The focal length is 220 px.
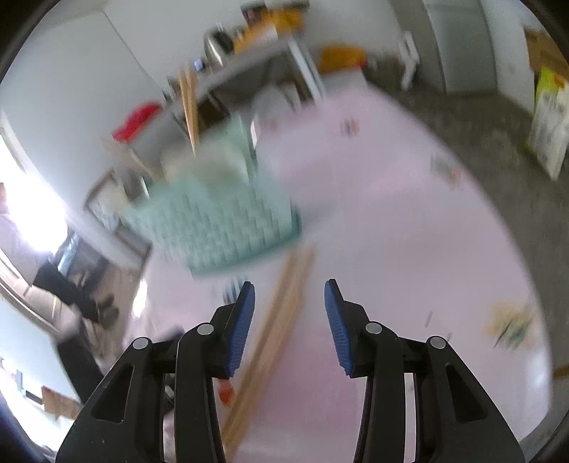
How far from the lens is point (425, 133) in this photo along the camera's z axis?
26.4 cm

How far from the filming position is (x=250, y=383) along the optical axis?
0.168 m

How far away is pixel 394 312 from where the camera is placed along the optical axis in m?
0.156

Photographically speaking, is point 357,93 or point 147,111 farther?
point 147,111

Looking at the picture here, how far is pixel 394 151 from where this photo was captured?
26.8cm

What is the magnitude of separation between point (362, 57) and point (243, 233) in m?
1.811

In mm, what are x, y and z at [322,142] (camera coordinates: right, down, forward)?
(55, -163, 366)

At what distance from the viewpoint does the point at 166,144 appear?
179.1 centimetres

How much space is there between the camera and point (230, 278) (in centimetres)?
26.3

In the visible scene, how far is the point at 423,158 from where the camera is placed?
0.769ft

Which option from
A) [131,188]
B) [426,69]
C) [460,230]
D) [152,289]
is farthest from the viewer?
[426,69]

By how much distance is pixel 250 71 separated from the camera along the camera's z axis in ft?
4.591

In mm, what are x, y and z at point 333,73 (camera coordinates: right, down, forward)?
(312, -1196, 1288)

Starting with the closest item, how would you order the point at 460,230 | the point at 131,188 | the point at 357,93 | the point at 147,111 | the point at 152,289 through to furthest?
1. the point at 460,230
2. the point at 131,188
3. the point at 152,289
4. the point at 357,93
5. the point at 147,111

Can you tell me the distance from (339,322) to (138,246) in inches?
72.82

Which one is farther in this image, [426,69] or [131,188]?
[426,69]

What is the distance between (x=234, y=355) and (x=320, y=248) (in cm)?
16.9

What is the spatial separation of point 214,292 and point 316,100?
1.836 ft

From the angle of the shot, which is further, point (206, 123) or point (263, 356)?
point (206, 123)

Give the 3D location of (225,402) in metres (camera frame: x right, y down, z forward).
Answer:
(-0.061, 0.156, 0.151)

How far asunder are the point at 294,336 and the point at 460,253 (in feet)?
0.553

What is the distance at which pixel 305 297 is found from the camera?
204 mm

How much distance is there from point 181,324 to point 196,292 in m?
0.053
